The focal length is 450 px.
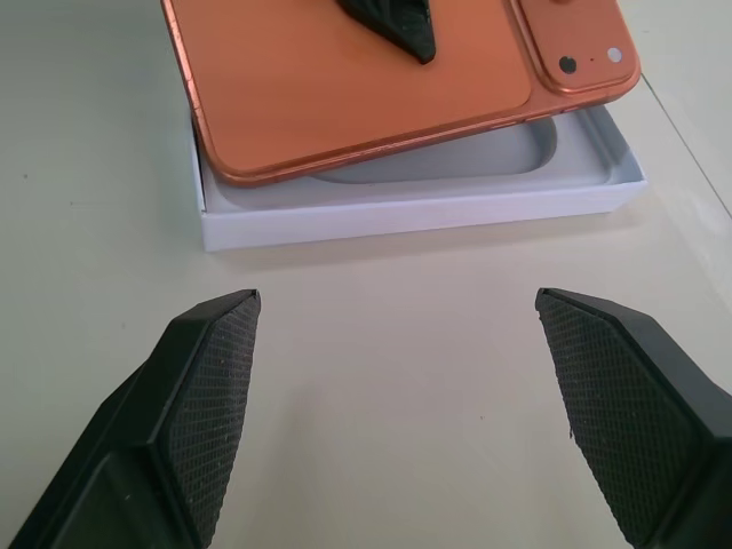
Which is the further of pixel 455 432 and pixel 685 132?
pixel 685 132

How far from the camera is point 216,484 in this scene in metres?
0.072

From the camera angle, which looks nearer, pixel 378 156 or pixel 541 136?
pixel 378 156

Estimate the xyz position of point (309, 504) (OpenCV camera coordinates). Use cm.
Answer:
(-1.3, 5.7, 11.1)

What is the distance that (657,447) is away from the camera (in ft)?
0.208

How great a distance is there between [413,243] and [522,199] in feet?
0.159

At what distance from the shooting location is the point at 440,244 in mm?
173

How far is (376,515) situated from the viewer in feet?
0.389

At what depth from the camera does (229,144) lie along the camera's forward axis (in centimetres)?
13.4

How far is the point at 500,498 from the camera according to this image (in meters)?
0.125

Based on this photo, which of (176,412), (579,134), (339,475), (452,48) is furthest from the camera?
(579,134)

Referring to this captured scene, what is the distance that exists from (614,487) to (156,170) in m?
0.156

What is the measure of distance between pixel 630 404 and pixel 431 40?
0.133m

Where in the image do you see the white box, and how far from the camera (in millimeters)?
(424, 213), 169 millimeters

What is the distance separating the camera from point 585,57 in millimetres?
171

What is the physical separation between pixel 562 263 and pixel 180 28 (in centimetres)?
16.2

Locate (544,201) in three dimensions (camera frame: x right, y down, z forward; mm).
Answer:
(76, -29, 184)

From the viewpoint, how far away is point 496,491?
12.6cm
